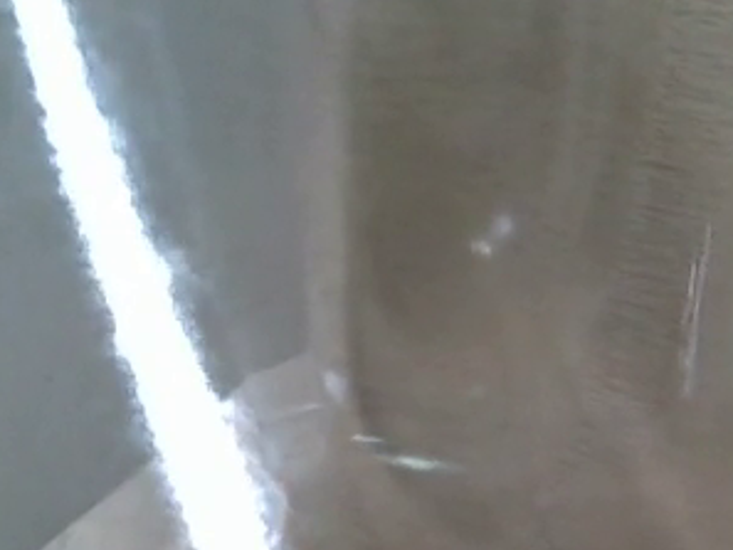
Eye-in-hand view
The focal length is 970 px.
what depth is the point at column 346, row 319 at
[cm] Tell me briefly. Measured from the camera, the point at column 346, row 319 is 9.8 cm away.
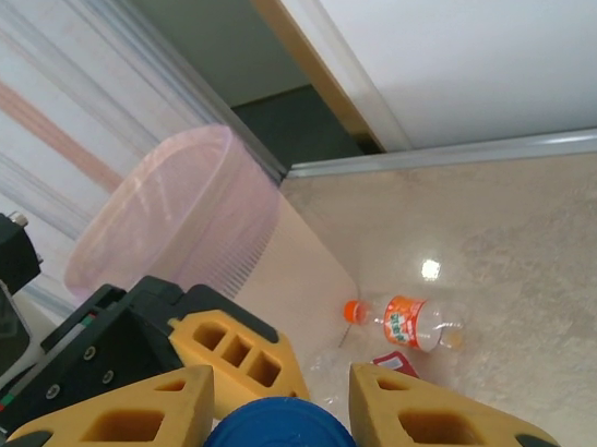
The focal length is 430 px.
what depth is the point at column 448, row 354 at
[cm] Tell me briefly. Measured from the camera, the point at column 448, row 354 is 48.7 cm away.
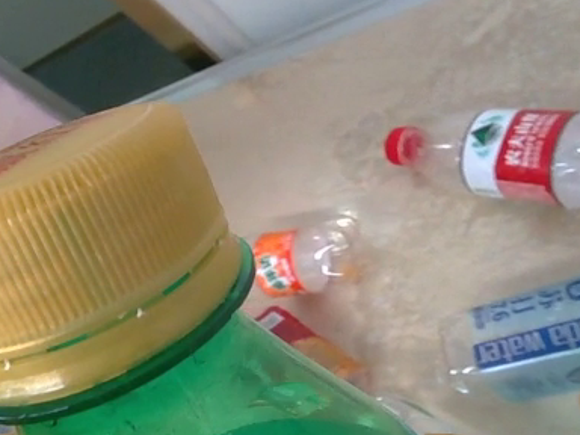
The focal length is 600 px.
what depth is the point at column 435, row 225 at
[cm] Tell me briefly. Measured from the camera, the point at column 435, row 225 is 48.5 cm away.
